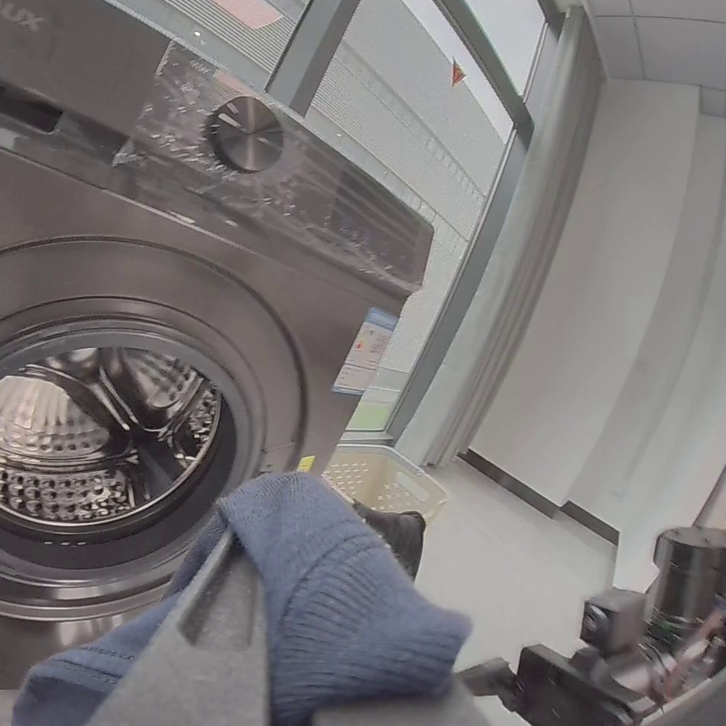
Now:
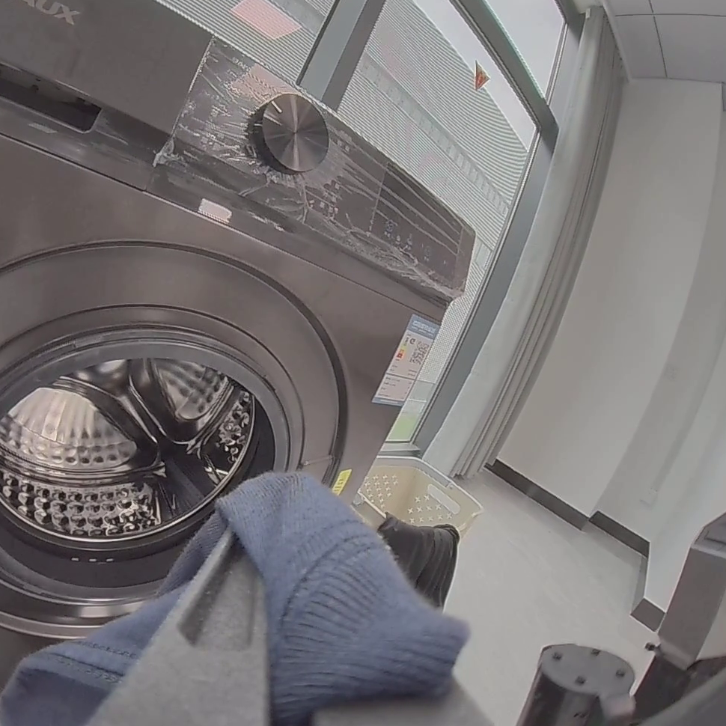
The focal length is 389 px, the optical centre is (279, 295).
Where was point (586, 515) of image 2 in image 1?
[557, 504]
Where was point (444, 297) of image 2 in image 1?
[403, 290]
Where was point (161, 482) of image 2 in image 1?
[133, 469]
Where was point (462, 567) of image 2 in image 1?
[431, 554]
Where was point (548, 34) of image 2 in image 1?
[528, 31]
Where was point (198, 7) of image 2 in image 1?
out of view
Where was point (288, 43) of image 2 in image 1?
[268, 32]
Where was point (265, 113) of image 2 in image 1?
[221, 115]
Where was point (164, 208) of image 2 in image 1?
[125, 205]
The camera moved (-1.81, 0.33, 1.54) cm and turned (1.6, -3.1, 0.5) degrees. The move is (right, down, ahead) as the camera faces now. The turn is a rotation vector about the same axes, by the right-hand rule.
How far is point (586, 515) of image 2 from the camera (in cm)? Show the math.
Match in image 1: (557, 504)
Lens distortion: too large to triangulate
Depth by eye ≈ 168.9 cm
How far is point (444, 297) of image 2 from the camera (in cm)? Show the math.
Match in image 1: (403, 290)
Lens distortion: too large to triangulate
Depth by eye ≈ 43.1 cm
